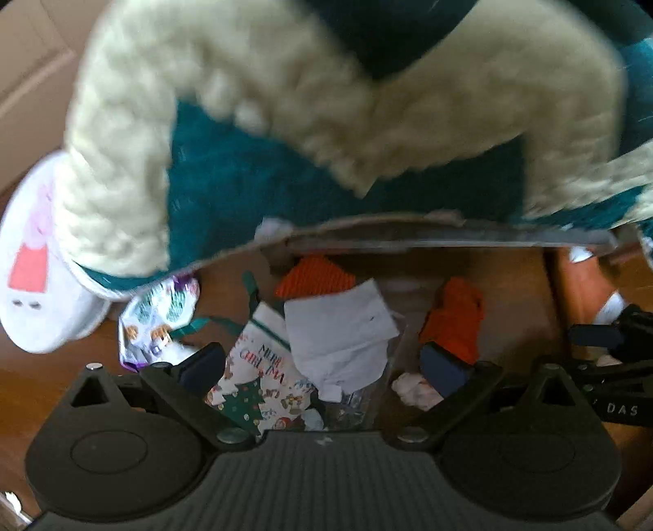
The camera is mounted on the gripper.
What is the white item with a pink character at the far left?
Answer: A slipper with a pig design
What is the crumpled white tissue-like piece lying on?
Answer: It is lying partly on the Christmas-print bag.
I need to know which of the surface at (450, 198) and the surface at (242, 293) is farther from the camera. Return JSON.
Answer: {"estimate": "surface at (242, 293)"}
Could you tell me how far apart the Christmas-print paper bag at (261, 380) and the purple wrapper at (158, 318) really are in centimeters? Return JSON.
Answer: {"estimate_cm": 17.8}
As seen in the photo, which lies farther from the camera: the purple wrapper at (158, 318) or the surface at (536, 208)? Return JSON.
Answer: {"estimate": "purple wrapper at (158, 318)"}
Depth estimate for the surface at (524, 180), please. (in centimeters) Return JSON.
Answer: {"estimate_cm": 14.4}
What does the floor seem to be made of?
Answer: Brown wood or wood-look material
